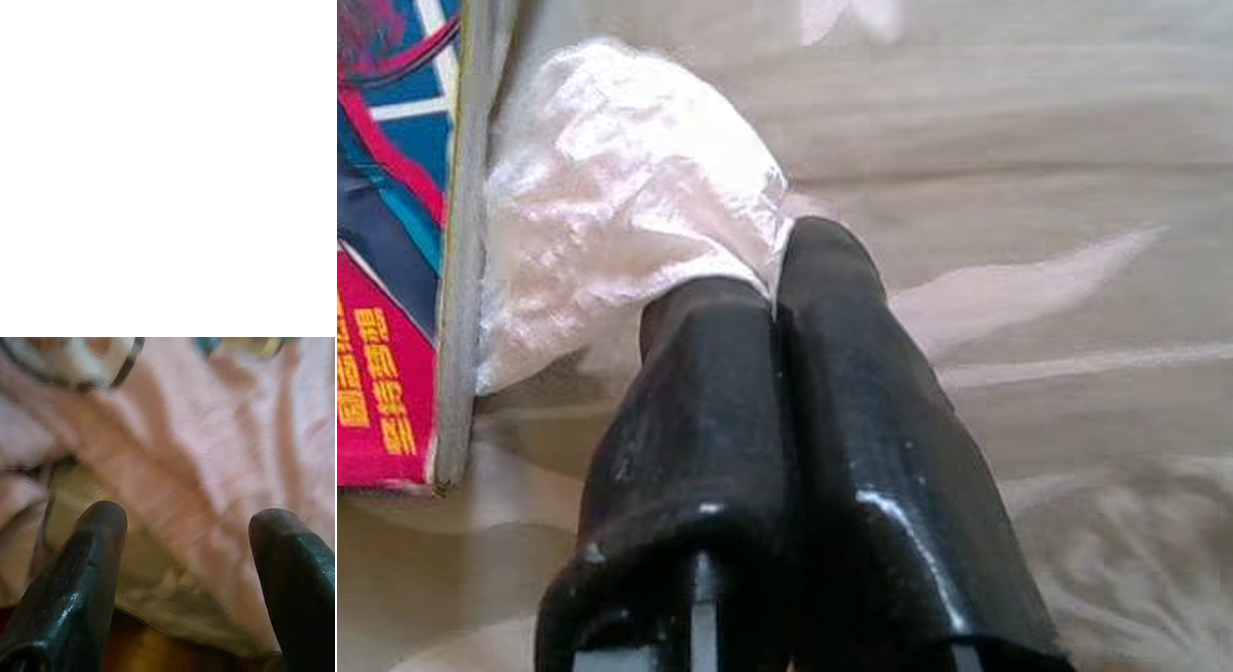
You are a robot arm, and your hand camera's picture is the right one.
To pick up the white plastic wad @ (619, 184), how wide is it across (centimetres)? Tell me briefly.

Around 4.4 cm, I'd say.

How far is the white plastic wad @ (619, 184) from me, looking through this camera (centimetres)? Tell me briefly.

The white plastic wad @ (619, 184) sits about 10.0 cm away.

